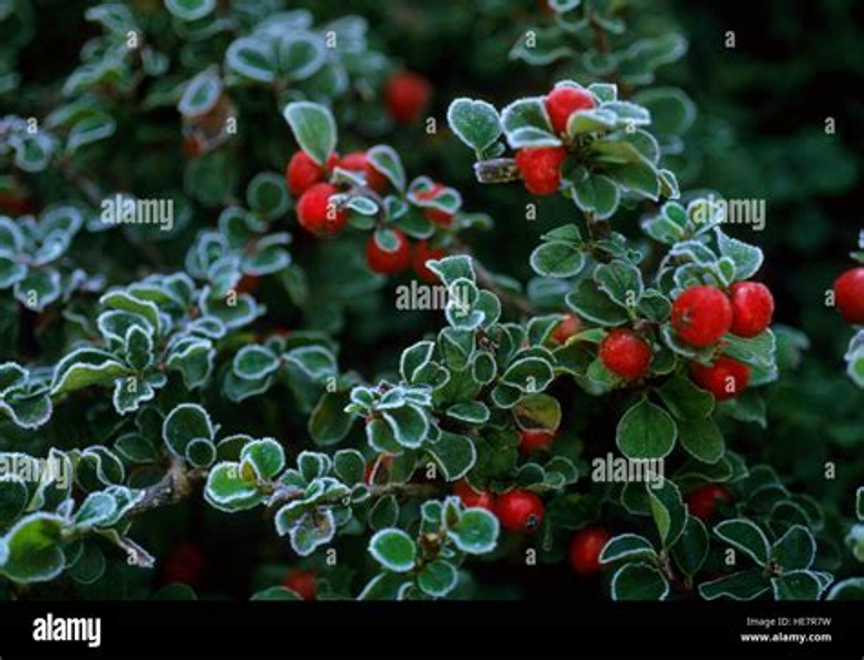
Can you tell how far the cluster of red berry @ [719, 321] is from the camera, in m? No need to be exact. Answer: 0.24 m
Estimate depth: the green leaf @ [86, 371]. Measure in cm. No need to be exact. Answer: 24 cm
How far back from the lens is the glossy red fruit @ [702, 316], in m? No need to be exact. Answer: 0.24 m
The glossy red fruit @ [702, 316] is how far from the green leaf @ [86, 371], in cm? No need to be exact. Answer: 9 cm
